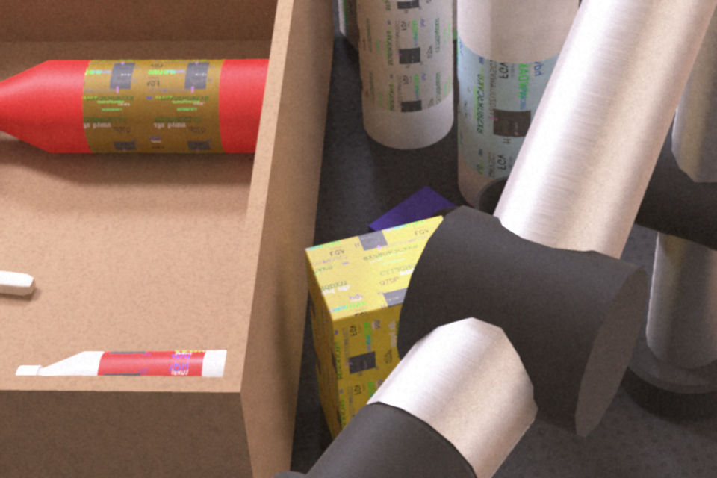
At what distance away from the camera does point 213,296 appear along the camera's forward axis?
47.28 inches

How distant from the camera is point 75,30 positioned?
1.428 meters

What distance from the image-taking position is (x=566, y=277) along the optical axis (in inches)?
23.68

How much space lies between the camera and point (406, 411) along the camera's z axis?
23.06 inches

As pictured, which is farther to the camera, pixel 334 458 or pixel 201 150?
pixel 201 150

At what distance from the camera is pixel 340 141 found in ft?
4.350

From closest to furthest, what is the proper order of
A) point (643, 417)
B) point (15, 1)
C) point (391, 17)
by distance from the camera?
point (643, 417), point (391, 17), point (15, 1)

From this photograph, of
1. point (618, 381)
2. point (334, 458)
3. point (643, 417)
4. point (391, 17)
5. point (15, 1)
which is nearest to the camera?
point (334, 458)

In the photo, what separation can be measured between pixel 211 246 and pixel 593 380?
2.192 feet

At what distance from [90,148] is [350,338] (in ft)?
1.308

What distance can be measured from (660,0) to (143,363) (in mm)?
496

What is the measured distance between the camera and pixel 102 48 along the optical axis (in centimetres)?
142.8

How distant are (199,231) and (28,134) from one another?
0.552 feet

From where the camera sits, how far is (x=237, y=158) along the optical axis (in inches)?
51.66

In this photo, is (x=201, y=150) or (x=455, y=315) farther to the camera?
(x=201, y=150)

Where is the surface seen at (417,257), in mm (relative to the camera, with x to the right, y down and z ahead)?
(38, 12, 1006)

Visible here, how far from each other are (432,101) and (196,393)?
49.8 cm

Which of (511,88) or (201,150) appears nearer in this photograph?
(511,88)

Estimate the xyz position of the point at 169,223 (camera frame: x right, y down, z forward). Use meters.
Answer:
(-0.150, -0.012, 1.260)

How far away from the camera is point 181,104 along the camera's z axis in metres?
1.266

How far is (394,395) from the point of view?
0.594 metres

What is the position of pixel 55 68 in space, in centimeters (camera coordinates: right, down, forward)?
(-24.6, -13.8, 128.7)

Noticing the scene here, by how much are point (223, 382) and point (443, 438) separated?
293 mm
